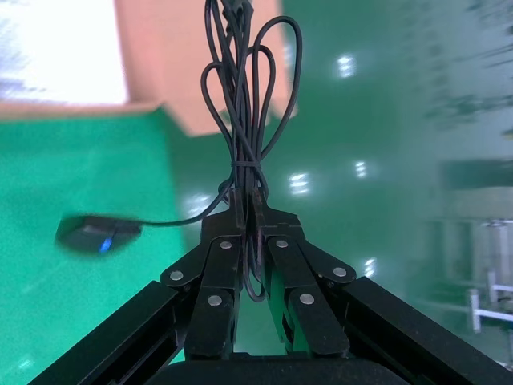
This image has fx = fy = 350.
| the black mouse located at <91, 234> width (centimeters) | 4.4 |
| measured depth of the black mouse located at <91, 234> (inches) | 15.4 |
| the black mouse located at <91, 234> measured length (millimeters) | 90 |
